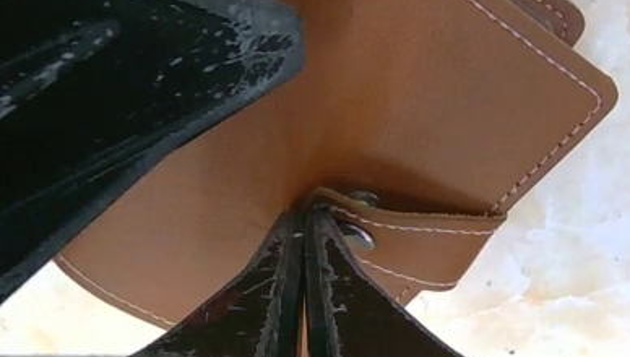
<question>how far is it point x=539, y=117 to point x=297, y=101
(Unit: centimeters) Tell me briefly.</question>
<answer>Just about 4.7 cm.</answer>
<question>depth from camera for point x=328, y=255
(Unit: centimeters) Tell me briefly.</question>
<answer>Roughly 11.5 cm.</answer>
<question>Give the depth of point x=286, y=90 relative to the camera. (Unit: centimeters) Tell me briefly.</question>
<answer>That's 13.9 cm.</answer>
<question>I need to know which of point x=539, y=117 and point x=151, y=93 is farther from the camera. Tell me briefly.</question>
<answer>Looks like point x=539, y=117.</answer>
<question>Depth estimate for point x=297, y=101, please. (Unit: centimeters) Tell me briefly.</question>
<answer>Close to 13.9 cm.</answer>
